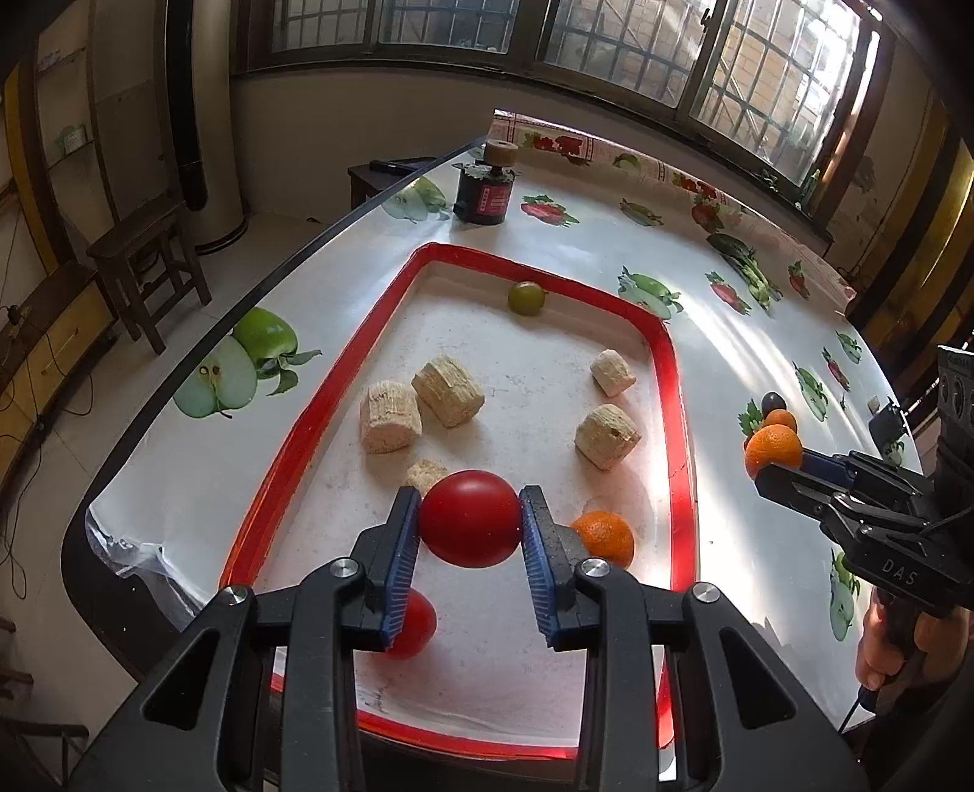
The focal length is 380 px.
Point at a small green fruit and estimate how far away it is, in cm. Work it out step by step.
Location: (526, 297)
Edges: (508, 299), (545, 299)
Size in the image = 545 - 508 = 37 px
True size ~ 2.9 cm
Distance = focal length * true size / size in the image = 380 * 2.9 / 37 = 29.8 cm
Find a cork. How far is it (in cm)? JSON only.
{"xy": [500, 153], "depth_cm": 31.4}
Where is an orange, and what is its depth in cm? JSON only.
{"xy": [607, 537], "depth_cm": 15.2}
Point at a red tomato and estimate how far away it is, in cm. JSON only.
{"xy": [469, 524], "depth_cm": 10.5}
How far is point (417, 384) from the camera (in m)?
0.210
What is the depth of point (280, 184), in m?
1.520
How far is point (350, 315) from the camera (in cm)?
25.6
